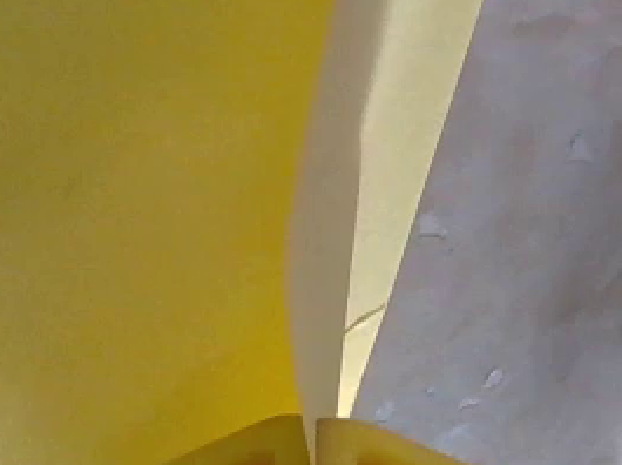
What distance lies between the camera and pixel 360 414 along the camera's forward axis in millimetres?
218

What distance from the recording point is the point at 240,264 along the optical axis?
141 millimetres

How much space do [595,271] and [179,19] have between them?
18.7 centimetres

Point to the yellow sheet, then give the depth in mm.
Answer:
(109,24), 110 mm

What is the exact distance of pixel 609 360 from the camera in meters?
0.321

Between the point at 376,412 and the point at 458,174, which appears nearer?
the point at 458,174

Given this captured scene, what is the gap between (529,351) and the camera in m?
0.268

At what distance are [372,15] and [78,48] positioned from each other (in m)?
0.043

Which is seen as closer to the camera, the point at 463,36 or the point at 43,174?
the point at 43,174

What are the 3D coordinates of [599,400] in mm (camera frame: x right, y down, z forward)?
(103, 59, 337)

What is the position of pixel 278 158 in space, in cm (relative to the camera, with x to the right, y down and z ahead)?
(-0.5, -1.1, 13.5)

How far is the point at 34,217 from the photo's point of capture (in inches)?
4.65

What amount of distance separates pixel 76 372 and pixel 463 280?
109mm

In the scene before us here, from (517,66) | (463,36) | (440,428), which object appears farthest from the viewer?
(440,428)

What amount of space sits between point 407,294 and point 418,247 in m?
0.013

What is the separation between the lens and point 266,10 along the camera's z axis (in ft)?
0.398

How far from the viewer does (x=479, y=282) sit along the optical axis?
0.225 m

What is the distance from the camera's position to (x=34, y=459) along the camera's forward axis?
141 millimetres
